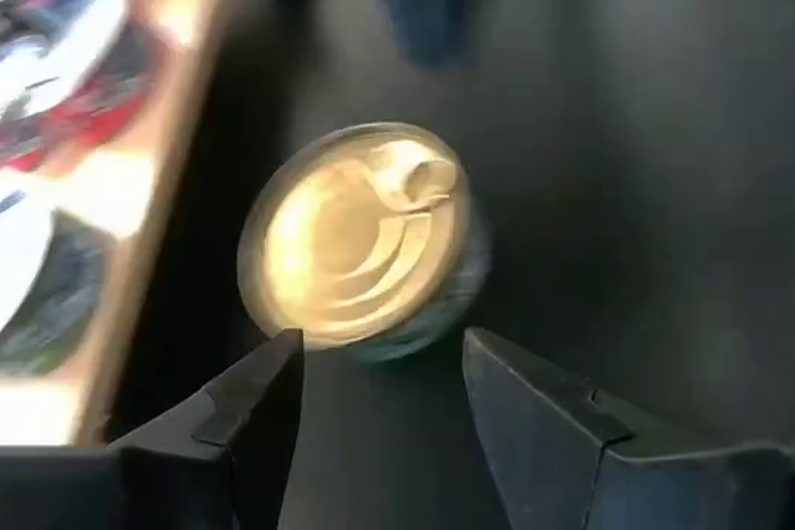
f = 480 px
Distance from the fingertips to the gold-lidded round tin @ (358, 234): 0.054 meters.
